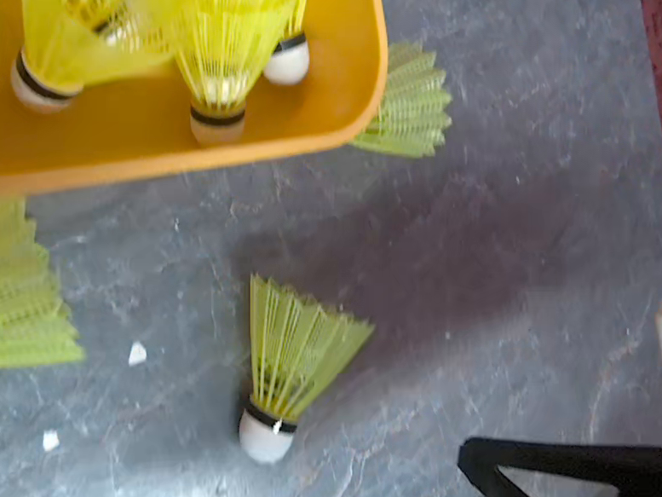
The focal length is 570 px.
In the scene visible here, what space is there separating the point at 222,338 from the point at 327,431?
8.5 centimetres

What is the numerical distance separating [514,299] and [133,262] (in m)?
0.300

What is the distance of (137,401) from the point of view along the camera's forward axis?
0.253 meters

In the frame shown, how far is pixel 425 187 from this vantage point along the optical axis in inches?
15.55

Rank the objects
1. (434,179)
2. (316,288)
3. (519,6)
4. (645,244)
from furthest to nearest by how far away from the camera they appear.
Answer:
(645,244) > (519,6) > (434,179) > (316,288)

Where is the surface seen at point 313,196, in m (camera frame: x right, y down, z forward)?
(-0.012, -0.028, 0.329)

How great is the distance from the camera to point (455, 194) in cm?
41.5

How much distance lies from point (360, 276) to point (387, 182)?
0.061 m

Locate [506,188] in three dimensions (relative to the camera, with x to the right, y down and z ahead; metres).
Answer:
(0.128, -0.043, 0.457)

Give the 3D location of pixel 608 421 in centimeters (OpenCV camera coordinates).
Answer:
(22.8, 13.5, 53.3)

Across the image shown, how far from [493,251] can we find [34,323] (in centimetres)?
33.9

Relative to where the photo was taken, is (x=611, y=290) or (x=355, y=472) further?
(x=611, y=290)

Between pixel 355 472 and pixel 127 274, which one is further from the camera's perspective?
pixel 355 472

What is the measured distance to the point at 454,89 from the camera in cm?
42.3

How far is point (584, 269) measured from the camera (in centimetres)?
52.4

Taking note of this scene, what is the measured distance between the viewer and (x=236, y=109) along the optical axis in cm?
25.9

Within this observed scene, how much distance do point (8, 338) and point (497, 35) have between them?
40.9 cm

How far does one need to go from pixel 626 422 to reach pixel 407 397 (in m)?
0.281

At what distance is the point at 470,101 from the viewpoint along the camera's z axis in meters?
0.433

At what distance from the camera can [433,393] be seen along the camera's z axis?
387 millimetres

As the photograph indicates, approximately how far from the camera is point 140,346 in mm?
255

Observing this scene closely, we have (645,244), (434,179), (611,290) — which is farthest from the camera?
(645,244)
